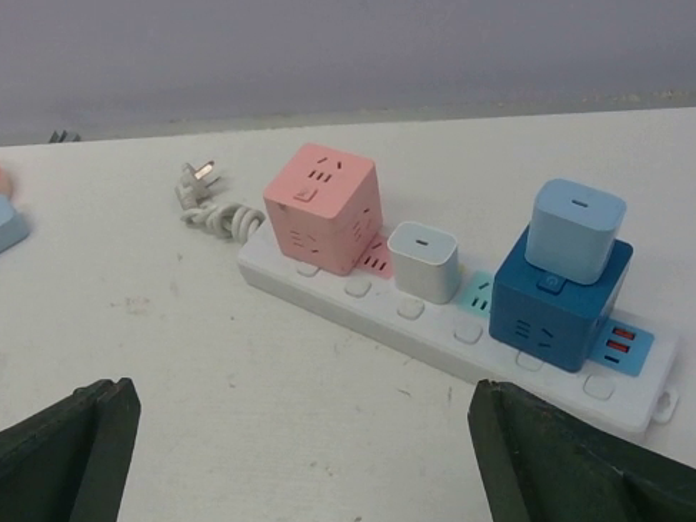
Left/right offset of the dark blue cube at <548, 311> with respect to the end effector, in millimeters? I'd say 133 millimeters to the right.
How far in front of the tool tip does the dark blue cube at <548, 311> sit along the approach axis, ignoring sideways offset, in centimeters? 14.1 centimeters.
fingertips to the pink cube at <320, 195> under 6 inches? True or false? false
